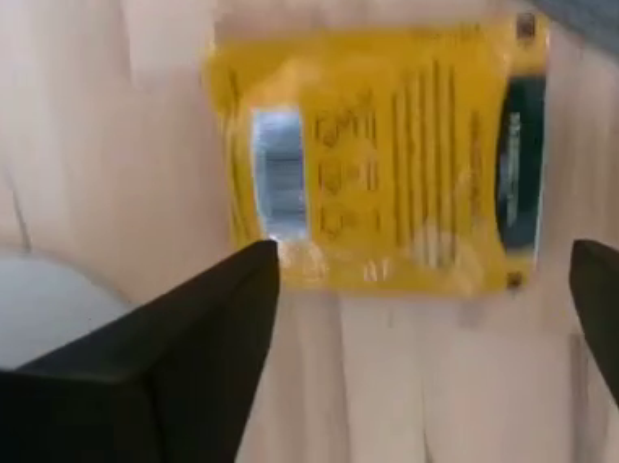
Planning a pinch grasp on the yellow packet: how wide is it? Just about 7.1 cm.
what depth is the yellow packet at About 11.5 cm from the camera.
